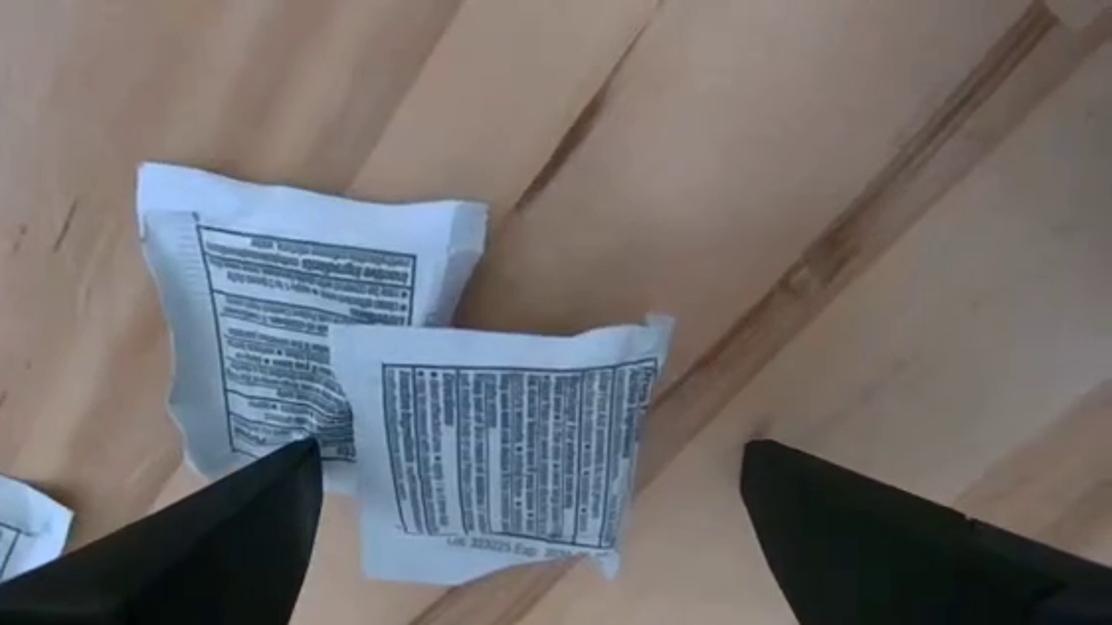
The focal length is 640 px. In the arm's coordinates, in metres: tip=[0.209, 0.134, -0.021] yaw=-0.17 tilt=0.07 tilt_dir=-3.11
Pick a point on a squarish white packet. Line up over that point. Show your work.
Squarish white packet: pixel (503, 451)
Going straight down, the gripper lands at: (543, 473)
Gap right in the image ≈ -0.007 m
Gap up in the image ≈ 0.010 m
Image right, in the arm's axes = (cos(yaw), sin(yaw)) = (cos(-0.17), sin(-0.17)) = (0.986, -0.169)
Image up, in the arm's axes = (-sin(yaw), cos(yaw)) = (0.169, 0.986)
Move = gap right · image right + gap up · image up = -0.007 · (0.986, -0.169) + 0.010 · (0.169, 0.986) = (-0.005, 0.011) m
New position = tip + move = (0.209, 0.134) + (-0.005, 0.011) = (0.204, 0.145) m
Distance to move = √((-0.005)² + 0.011²) = 0.012 m
Lined up already (within 0.02 m)? 0.012 < 0.02, so yes
